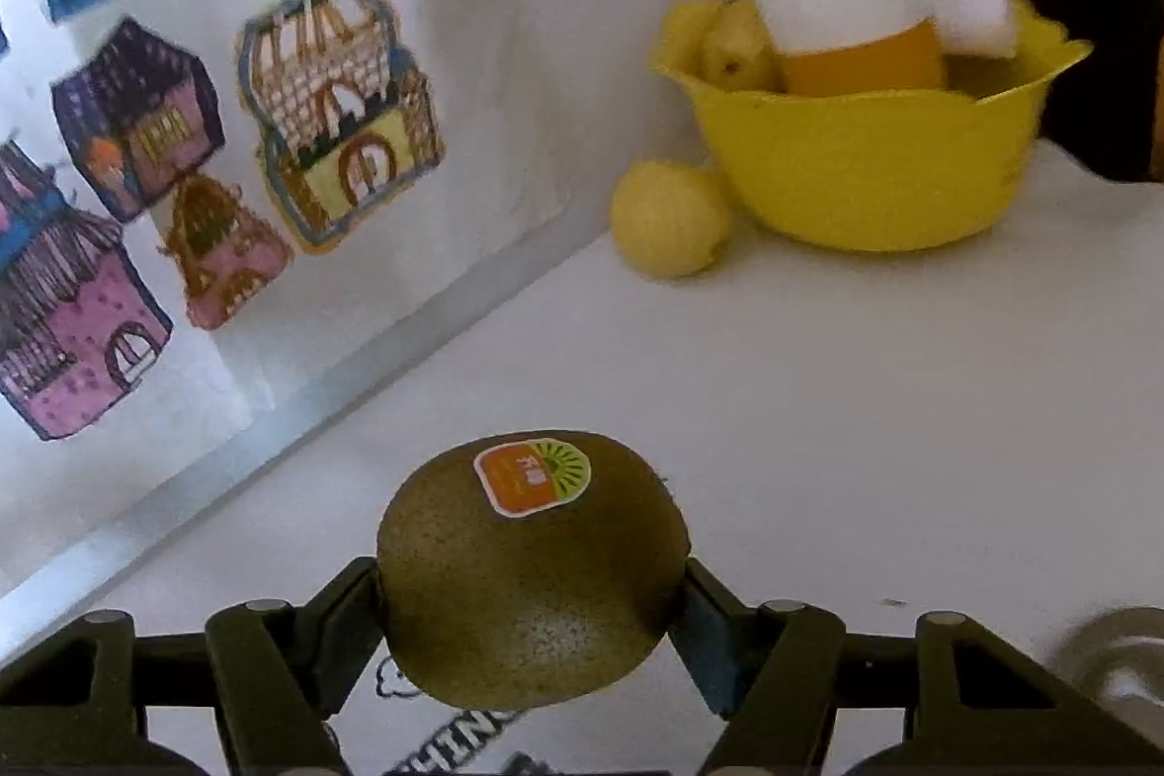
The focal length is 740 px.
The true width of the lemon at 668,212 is 5.7 cm.
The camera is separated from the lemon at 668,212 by 32.5 cm.
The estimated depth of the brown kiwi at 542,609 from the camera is 11.3 cm.
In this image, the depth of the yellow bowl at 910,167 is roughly 26.0 cm.
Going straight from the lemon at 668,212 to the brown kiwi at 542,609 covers 25.0 cm.
